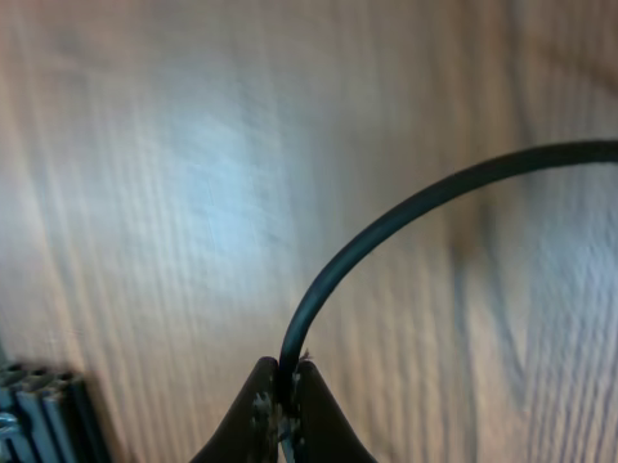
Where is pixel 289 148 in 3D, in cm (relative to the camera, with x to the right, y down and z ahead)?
(-0.7, -2.8, 14.0)

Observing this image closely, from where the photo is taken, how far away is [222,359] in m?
0.180

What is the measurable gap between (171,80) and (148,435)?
7.03 inches

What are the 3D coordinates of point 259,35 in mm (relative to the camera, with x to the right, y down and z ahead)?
(-16, -62, 131)

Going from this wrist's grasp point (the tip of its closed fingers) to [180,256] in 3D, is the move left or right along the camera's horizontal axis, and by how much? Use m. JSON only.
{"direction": "left", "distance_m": 0.047}

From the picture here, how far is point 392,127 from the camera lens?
127 mm

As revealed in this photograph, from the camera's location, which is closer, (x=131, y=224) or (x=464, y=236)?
(x=464, y=236)

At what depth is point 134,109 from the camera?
15.5 cm

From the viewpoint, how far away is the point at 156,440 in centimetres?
21.4

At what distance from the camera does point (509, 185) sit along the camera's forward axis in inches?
4.79

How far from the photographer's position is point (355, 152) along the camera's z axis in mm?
133

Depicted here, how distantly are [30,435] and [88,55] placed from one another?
202 millimetres

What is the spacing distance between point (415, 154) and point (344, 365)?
8.3 cm

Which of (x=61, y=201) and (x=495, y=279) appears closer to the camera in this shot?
(x=495, y=279)

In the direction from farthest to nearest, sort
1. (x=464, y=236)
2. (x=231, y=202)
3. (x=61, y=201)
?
(x=61, y=201), (x=231, y=202), (x=464, y=236)

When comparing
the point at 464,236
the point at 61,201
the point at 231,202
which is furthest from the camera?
the point at 61,201

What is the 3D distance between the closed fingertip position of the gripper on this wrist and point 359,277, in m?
0.059

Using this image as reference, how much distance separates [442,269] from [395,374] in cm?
4.5

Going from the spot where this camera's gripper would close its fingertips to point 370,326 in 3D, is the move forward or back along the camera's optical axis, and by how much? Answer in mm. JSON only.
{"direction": "forward", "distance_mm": 56}

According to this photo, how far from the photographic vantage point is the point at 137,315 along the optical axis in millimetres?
189

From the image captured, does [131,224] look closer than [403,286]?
No

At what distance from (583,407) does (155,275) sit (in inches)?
6.43

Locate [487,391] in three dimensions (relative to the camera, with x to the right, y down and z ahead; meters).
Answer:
(0.061, 0.055, 0.144)

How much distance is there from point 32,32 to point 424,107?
15.2 centimetres

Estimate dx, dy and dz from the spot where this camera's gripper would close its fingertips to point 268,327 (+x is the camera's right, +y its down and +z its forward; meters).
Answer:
(-0.011, 0.004, 0.071)

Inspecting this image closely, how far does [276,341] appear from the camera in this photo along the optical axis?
6.58 inches

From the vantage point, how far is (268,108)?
13.8cm
